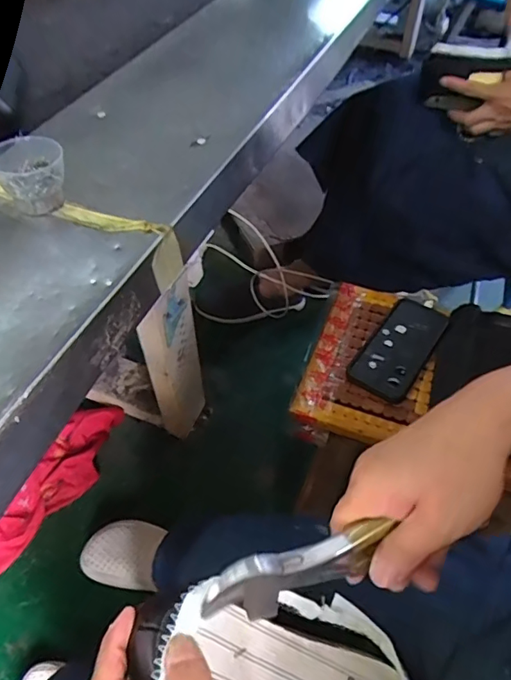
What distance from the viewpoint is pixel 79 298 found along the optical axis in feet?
1.375

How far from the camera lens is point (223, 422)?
3.741 ft

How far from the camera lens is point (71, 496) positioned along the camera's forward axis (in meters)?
1.047

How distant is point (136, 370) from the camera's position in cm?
113.5

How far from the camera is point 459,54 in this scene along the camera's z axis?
897 mm

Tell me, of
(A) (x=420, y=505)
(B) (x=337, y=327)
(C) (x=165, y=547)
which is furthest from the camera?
(B) (x=337, y=327)

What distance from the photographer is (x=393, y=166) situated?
3.042ft

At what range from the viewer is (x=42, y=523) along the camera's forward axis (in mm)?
1019

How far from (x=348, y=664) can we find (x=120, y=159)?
507 mm

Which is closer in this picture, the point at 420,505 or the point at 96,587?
the point at 420,505

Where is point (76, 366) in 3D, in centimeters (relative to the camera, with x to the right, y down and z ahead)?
(-13.8, 2.1, 40.0)

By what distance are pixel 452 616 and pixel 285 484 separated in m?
0.723

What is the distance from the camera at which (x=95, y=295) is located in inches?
16.55

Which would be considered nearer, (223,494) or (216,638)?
(216,638)

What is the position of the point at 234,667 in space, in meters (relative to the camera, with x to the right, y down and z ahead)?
(-0.013, 0.199, 0.313)

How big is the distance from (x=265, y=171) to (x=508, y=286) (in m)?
0.927

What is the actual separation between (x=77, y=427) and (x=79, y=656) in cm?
41.4

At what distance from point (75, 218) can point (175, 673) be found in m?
0.377

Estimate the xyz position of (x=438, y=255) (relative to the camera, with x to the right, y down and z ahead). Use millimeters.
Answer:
(340, -157, 945)

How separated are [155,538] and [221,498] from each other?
182 millimetres

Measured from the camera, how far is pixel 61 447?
3.529 feet

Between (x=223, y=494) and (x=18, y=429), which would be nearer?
(x=18, y=429)

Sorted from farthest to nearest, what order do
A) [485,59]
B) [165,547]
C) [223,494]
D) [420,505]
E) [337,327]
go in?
[223,494] → [485,59] → [337,327] → [165,547] → [420,505]
